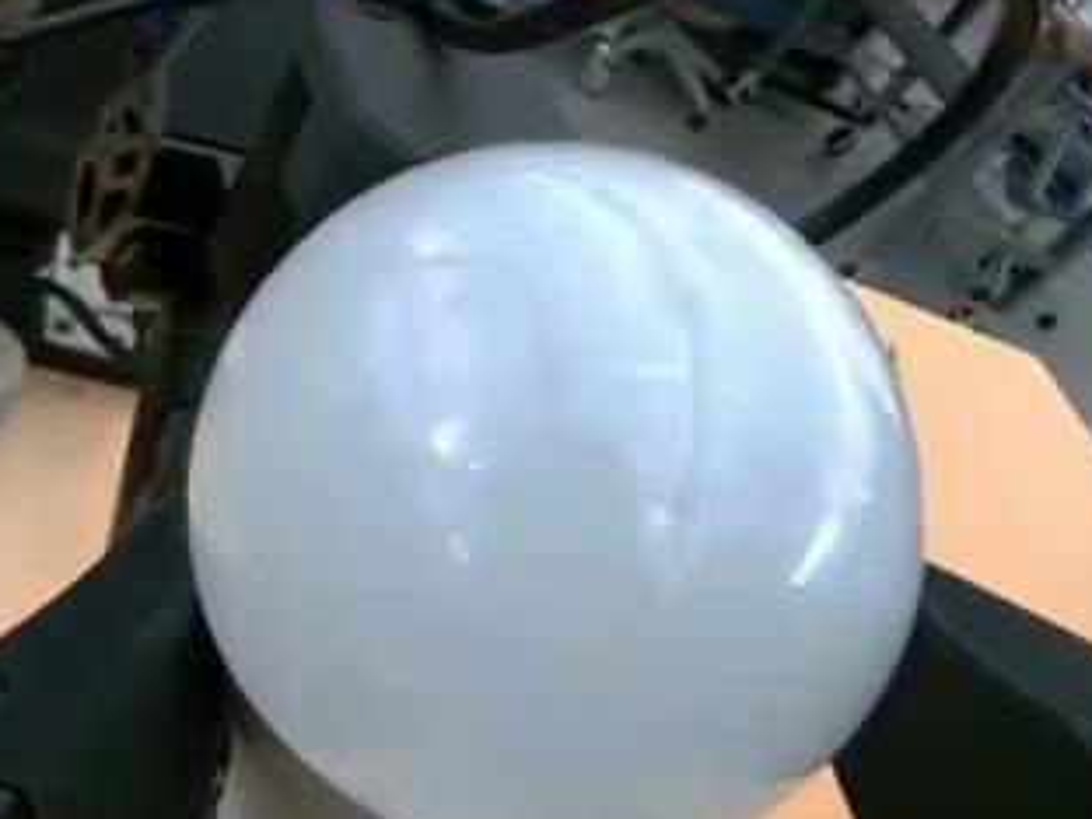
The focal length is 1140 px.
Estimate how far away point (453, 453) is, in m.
0.078
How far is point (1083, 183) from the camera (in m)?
3.239
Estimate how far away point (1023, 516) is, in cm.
90.6
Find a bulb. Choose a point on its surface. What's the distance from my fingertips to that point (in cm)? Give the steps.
Where the fingertips would meet: pixel (528, 569), depth ≈ 10.9 cm
Bulb: pixel (551, 530), depth ≈ 7.6 cm
Forward = object depth - fingertip depth = 7.6 - 10.9 = -3.3 cm
Right of the fingertips ≈ -0.2 cm
Down from the fingertips ≈ -0.8 cm
Total distance = sqrt(forward^2 + right^2 + down^2) = sqrt((-3.3)^2 + (-0.2)^2 + (-0.8)^2) = 3.4 cm
